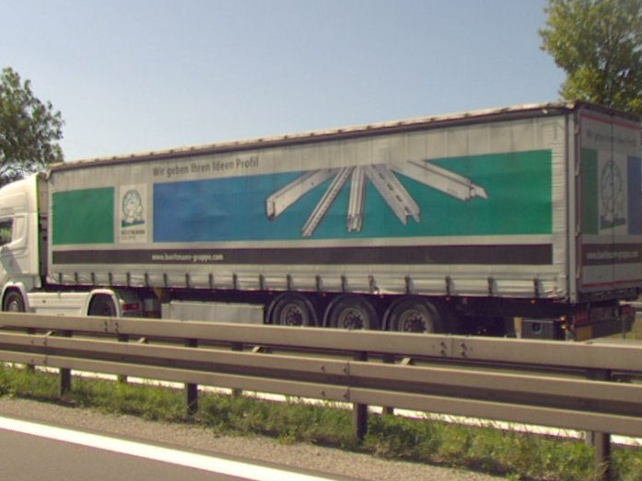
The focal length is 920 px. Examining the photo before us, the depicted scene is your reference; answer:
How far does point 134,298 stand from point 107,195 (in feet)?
8.02

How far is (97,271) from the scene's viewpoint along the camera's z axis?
21.5 metres

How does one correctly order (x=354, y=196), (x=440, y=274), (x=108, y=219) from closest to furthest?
(x=440, y=274), (x=354, y=196), (x=108, y=219)

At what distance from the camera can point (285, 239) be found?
56.4 ft

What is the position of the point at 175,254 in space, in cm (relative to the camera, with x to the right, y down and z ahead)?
(-307, 28, 1914)

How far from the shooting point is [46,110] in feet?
145

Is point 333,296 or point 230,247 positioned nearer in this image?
point 333,296

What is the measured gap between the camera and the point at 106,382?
10.8m

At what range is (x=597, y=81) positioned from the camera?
84.3 ft

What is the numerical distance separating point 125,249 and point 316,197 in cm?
552

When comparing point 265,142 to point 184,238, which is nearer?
point 265,142

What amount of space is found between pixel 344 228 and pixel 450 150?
2.47 meters

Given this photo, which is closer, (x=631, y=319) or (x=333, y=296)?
(x=631, y=319)

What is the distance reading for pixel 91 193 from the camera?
71.3 ft

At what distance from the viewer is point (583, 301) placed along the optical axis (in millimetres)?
13823

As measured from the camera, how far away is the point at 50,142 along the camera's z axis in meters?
43.4

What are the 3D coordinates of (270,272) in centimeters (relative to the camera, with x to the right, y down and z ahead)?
(-97, 61, 1744)

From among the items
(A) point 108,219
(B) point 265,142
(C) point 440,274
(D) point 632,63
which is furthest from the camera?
(D) point 632,63

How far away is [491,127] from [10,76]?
34.5m

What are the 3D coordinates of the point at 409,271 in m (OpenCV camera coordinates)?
(1.44, 0.51, 15.27)

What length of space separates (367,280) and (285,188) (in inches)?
101

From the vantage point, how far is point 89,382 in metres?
10.9

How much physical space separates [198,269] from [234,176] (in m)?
2.05
